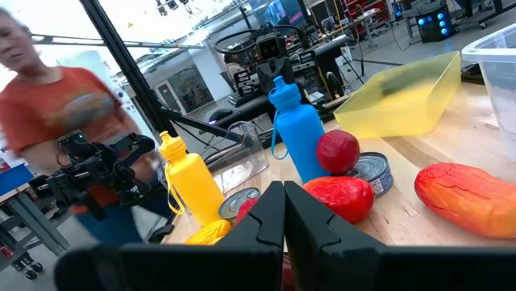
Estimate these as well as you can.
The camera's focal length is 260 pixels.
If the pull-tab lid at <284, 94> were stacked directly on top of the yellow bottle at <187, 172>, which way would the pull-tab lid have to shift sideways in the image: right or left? Left.
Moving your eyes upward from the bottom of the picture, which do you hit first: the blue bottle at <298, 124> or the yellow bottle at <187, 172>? The yellow bottle.
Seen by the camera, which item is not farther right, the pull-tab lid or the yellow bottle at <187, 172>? The yellow bottle.
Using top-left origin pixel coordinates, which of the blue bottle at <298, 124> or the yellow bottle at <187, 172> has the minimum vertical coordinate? The blue bottle.
